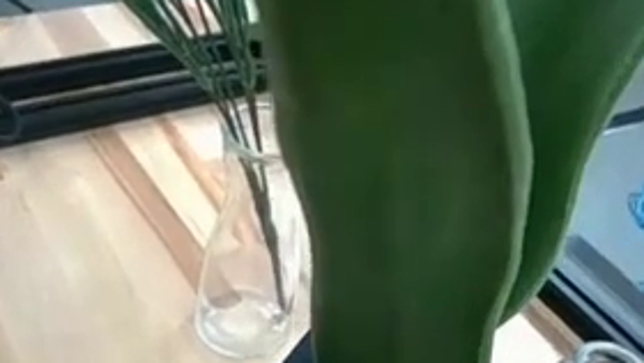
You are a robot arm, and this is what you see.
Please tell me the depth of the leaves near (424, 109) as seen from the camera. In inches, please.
2.8
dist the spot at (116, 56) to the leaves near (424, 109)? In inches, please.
23.1
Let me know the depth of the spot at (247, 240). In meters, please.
0.403
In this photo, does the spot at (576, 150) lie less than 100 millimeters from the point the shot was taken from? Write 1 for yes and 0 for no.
1
